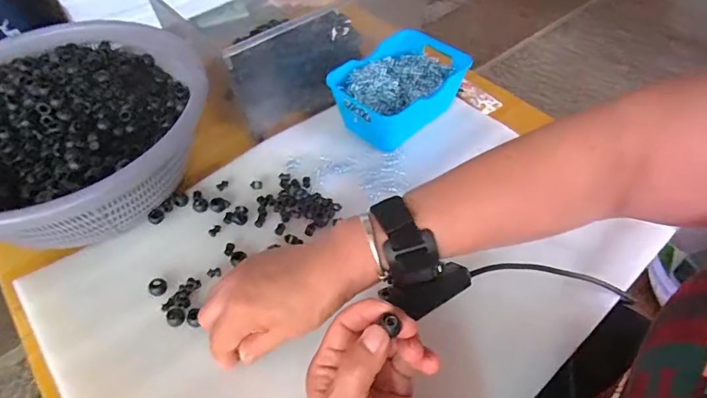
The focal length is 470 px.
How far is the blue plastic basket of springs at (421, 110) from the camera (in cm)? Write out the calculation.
Edge pixels: (345, 126), (466, 53)
Physical span ≈ 16.7 cm
Span in pixels = √((466 - 345)² + (126 - 53)²) = 141 px
Distance = focal length × physical span / span in pixels = 470 × 16.7 / 141 = 55.7 cm
